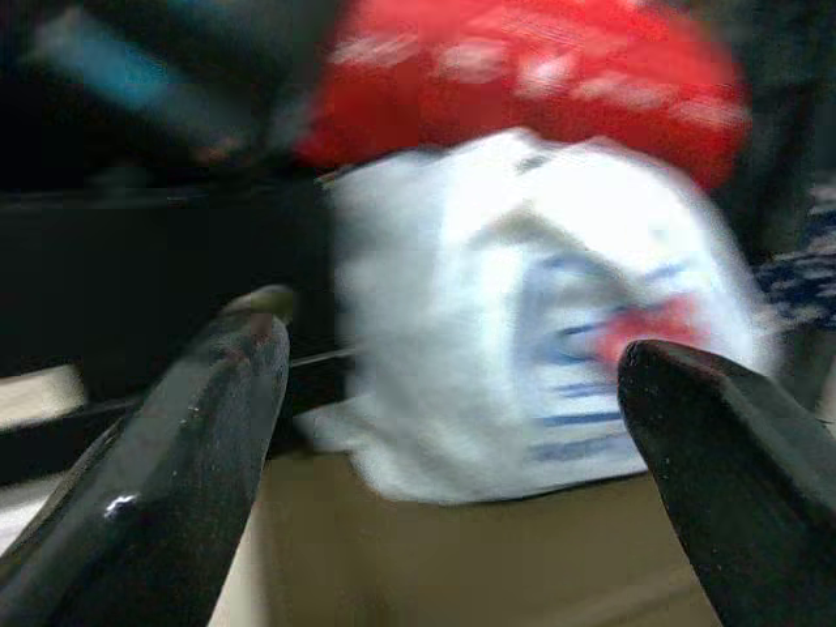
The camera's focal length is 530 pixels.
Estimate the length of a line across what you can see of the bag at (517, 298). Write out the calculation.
True span: about 24.2 cm
Endpoints: (485, 139), (557, 488)
Span in the image = sqrt((557 - 485)^2 + (488 - 139)^2) = 356 px
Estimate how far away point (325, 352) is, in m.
0.285
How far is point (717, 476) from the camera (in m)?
0.072
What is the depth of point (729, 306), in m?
0.366
